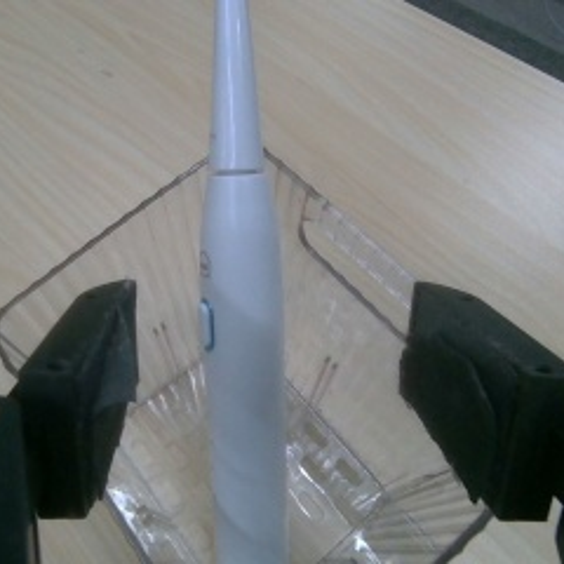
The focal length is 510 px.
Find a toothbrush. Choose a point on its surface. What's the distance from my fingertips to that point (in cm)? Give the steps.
Where the fingertips would meet: at (265, 311), depth ≈ 11.2 cm
Toothbrush: at (240, 309), depth ≈ 13.9 cm
Forward = object depth - fingertip depth = 13.9 - 11.2 = 2.7 cm
Right of the fingertips ≈ -0.4 cm
Down from the fingertips ≈ 0.1 cm
Distance = √(forward² + right² + down²) = √(2.7² + (-0.4)² + 0.1²) = 2.7 cm
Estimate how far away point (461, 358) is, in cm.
8.2
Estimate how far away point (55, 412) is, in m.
0.069
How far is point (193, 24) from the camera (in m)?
0.360
